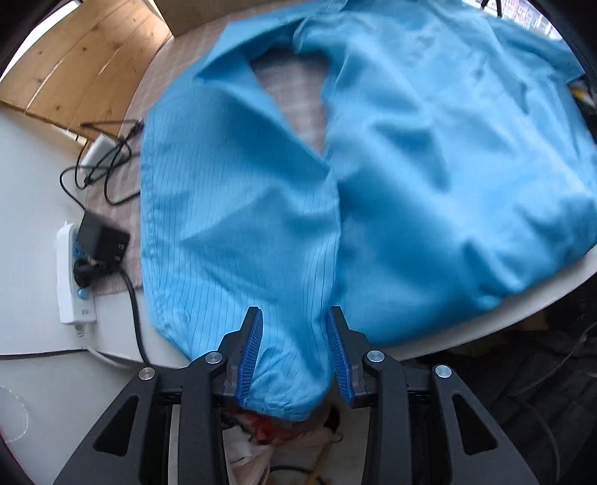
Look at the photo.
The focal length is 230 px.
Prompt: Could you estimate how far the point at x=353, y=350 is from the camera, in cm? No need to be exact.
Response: 8 cm

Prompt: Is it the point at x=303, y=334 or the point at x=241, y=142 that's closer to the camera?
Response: the point at x=303, y=334

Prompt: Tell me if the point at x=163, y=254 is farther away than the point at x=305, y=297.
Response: yes

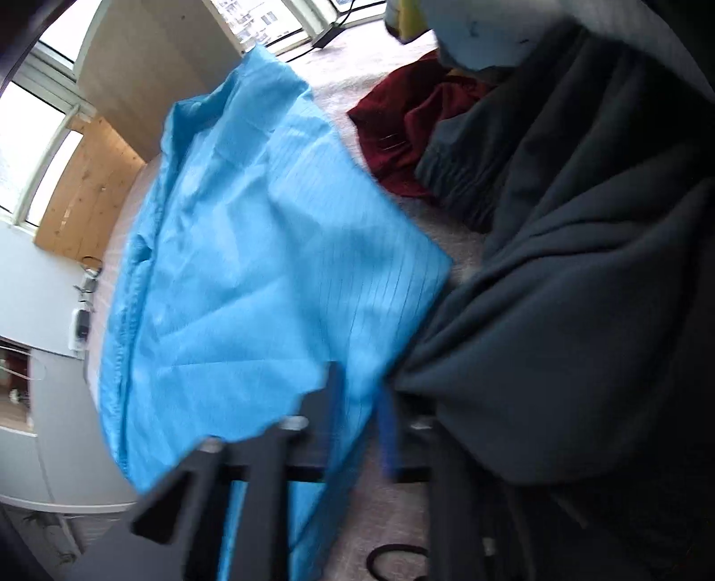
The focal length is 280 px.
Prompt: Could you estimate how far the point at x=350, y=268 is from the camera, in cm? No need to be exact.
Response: 13 cm

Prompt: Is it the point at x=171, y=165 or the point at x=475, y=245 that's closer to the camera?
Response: the point at x=475, y=245

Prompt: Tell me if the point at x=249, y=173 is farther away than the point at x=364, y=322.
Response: yes

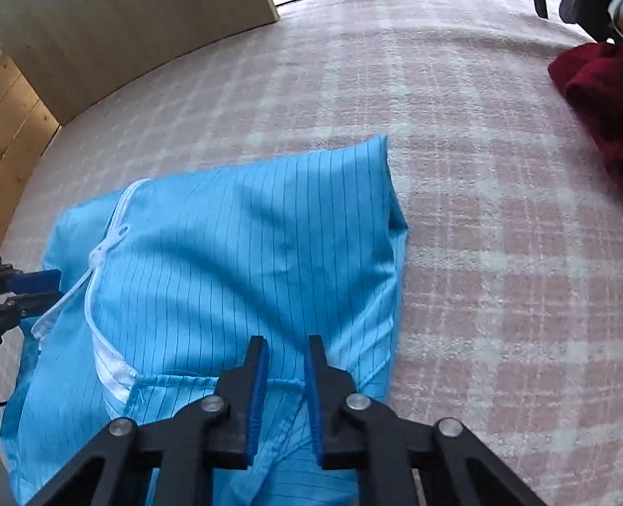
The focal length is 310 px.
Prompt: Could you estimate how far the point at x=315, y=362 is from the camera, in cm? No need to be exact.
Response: 9 cm

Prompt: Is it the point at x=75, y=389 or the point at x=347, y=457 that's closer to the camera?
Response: the point at x=347, y=457

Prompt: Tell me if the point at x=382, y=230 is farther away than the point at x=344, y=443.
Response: yes

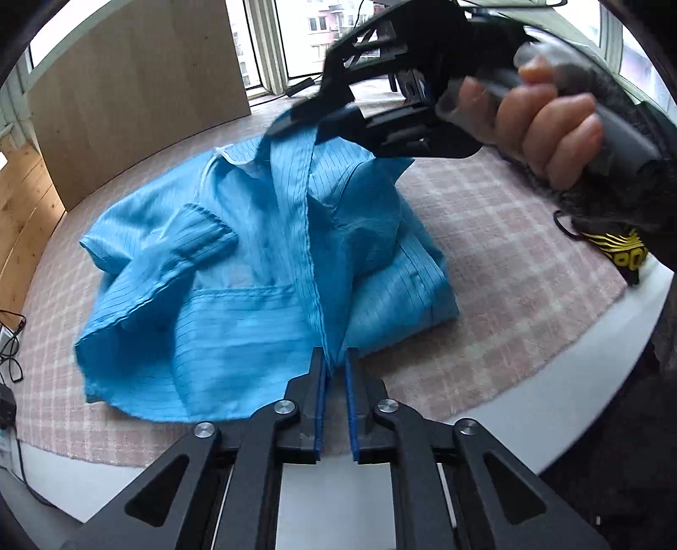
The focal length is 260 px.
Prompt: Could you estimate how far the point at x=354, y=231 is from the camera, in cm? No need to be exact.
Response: 15 cm

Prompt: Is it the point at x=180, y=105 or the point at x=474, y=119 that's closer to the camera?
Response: the point at x=474, y=119

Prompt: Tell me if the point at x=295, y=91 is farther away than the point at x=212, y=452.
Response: yes

